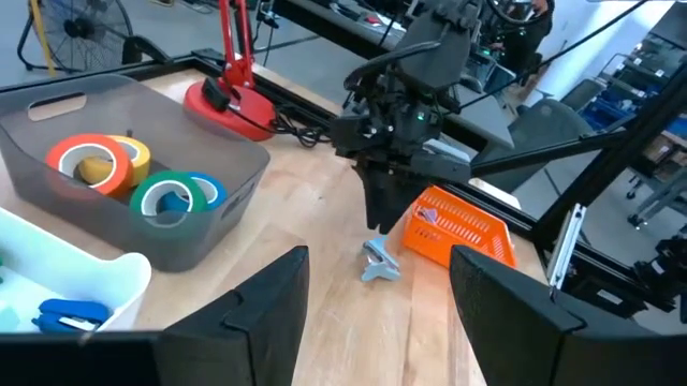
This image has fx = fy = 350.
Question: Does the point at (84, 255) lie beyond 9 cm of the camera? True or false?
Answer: True

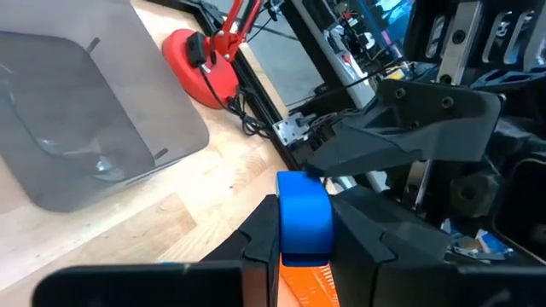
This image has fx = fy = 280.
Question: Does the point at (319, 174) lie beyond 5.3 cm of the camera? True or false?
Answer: True

